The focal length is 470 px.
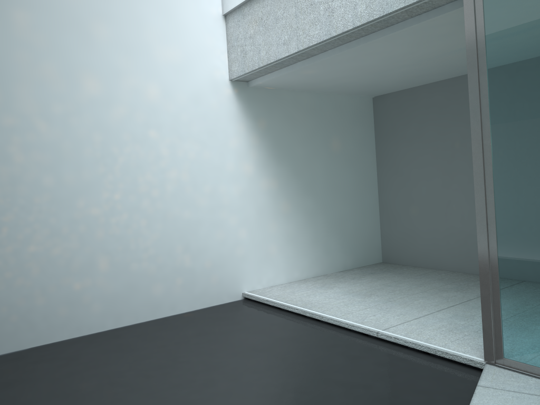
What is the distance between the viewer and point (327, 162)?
519 cm

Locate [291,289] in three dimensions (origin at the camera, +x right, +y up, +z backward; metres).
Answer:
(0.21, -1.00, -4.50)

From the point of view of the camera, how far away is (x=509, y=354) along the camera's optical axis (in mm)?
2427

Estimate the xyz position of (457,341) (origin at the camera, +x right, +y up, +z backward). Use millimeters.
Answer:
(1148, -950, -2862)

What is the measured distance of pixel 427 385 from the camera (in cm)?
243

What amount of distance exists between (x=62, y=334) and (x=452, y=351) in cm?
278

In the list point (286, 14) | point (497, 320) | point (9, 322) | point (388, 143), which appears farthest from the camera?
point (388, 143)

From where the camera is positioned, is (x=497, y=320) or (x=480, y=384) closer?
(x=480, y=384)

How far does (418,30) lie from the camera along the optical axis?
315 cm

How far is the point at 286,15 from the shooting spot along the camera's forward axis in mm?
3726

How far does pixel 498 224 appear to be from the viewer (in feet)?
7.99

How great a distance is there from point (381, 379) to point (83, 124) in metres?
2.83

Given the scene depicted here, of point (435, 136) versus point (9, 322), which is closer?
point (9, 322)

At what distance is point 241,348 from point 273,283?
1.59 m

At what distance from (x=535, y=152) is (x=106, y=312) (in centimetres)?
322

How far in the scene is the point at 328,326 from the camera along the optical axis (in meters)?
3.49

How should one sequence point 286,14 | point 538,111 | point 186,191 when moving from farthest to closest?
point 186,191 → point 286,14 → point 538,111

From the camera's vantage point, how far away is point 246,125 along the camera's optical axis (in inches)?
181

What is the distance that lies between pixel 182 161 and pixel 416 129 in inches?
103

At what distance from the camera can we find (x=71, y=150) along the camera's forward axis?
3.63m

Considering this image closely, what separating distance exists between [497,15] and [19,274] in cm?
349

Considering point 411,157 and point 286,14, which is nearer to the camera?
point 286,14

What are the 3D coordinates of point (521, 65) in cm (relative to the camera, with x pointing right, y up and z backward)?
(124, 59, -230)
